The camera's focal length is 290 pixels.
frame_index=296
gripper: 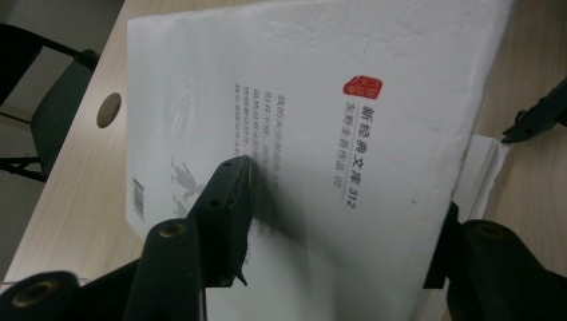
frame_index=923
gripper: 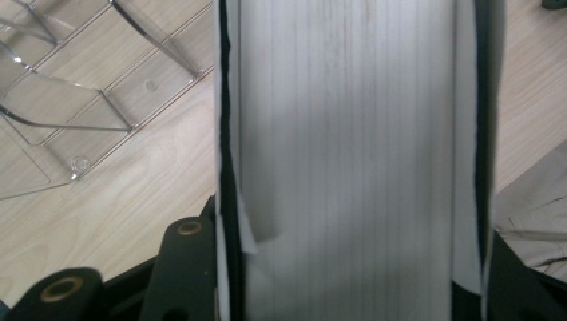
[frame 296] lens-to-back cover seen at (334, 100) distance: 7.6 cm
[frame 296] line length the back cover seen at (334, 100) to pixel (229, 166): 4.1 cm
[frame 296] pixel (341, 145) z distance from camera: 7.6 cm
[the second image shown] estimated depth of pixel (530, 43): 27.8 cm
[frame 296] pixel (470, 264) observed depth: 6.0 cm
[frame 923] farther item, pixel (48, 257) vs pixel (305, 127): pixel (48, 257)
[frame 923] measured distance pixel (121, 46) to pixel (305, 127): 26.7 cm
